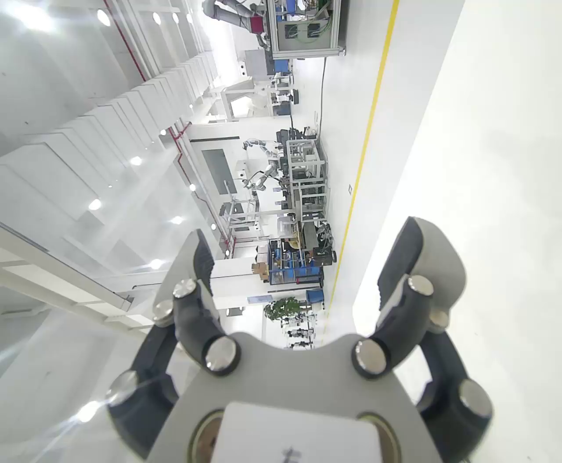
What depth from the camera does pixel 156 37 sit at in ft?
13.219

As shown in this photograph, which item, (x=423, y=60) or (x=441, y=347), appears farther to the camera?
(x=423, y=60)

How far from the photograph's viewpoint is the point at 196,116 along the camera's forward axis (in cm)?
568.1

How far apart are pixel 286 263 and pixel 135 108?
4439 mm

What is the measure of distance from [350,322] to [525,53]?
12.529ft

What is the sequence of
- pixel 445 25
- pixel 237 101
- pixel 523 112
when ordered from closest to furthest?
1. pixel 523 112
2. pixel 445 25
3. pixel 237 101

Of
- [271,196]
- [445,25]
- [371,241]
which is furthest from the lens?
[271,196]

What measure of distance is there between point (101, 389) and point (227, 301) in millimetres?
2861

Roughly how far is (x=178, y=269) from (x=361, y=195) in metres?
2.602

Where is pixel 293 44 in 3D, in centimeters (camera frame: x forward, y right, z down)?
(247.3, -6.2, -218.5)

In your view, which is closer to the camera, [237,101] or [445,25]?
[445,25]

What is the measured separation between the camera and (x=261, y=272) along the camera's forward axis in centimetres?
553.5

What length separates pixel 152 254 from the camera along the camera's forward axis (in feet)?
16.570

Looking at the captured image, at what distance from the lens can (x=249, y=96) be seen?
17.183 ft

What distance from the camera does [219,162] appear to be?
6041mm

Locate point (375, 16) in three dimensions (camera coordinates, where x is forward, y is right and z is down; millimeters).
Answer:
(1708, 678, -1753)

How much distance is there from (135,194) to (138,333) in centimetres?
382.7

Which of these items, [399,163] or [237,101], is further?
[237,101]

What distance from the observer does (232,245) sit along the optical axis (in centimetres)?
673.0

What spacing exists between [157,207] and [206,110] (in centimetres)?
310.7

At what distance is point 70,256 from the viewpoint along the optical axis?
3.575 meters

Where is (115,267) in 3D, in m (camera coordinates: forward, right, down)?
(4.313, -4.020, 1.132)

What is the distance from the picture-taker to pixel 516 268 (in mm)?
199
